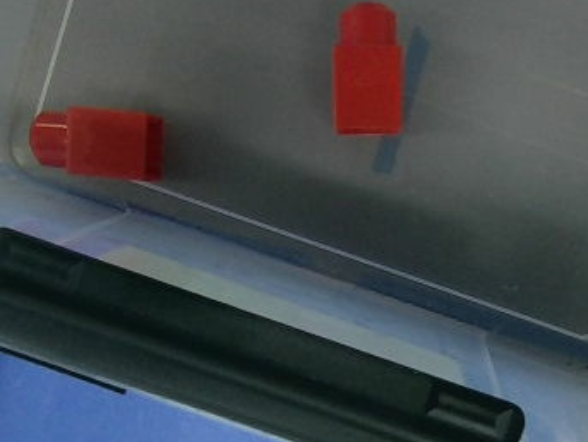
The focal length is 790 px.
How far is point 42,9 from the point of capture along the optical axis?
416mm

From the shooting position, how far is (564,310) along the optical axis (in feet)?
1.30

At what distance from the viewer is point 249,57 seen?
407mm

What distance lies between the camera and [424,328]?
0.38 meters

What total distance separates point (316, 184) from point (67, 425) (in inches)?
7.31

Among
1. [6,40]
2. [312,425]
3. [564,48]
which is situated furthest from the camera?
[6,40]

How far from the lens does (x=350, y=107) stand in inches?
14.45

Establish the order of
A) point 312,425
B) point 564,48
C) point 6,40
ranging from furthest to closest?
1. point 6,40
2. point 564,48
3. point 312,425

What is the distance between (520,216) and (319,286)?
4.27 inches

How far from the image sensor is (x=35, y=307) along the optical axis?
0.25m

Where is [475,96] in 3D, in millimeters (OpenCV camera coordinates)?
(91, -62, 397)

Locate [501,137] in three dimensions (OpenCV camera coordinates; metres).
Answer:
(0.104, -0.042, 0.397)

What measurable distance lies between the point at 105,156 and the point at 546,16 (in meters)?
0.22

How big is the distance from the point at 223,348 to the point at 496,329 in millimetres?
200

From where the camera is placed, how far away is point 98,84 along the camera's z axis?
41.5 cm

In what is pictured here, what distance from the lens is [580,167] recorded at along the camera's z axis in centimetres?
39.3

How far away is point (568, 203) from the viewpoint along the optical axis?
39.5 centimetres

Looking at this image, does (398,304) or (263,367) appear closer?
(263,367)

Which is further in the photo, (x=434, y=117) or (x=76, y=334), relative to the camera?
(x=434, y=117)

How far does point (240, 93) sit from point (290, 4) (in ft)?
0.16

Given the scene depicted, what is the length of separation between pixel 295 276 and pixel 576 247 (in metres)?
0.14

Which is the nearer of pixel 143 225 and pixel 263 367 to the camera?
pixel 263 367

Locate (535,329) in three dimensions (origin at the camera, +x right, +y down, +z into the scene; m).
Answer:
(0.125, 0.056, 0.399)
